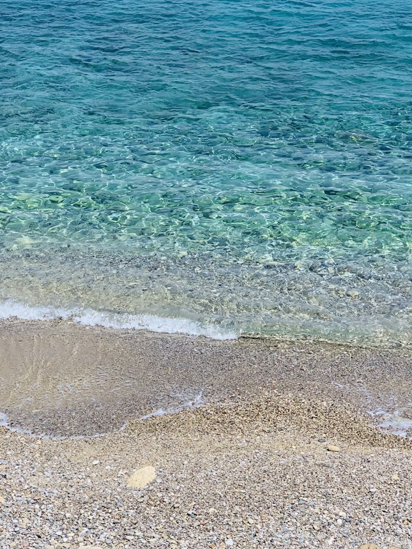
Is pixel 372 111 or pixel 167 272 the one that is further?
pixel 372 111

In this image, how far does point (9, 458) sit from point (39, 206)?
23.9ft

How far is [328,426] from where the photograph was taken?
32.0ft

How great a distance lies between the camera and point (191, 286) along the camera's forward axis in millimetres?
12961

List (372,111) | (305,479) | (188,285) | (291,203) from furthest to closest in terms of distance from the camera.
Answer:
(372,111) → (291,203) → (188,285) → (305,479)

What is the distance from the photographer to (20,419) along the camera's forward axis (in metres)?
10.1

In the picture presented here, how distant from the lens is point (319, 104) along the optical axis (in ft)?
63.7

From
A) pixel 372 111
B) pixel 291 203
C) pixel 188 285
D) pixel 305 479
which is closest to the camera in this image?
pixel 305 479

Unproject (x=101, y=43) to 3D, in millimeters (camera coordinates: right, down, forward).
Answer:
(-2988, -6587, 22872)

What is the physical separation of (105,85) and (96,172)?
469cm

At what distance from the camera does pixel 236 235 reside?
14.4 m

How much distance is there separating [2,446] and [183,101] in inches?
481

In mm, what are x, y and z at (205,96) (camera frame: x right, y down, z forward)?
(-16, -4431, 19943)

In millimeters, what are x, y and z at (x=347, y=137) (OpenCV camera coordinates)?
(3131, -3040, 17870)

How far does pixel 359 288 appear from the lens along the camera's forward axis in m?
12.8

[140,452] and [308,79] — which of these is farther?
[308,79]

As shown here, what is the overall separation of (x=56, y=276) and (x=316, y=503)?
266 inches

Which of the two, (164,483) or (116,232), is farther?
(116,232)

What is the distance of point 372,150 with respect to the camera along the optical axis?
56.8ft

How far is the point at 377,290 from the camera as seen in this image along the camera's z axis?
41.9ft

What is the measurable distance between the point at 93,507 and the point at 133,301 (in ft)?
16.2

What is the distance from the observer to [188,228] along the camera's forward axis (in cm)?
1467

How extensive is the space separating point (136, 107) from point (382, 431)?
11990mm
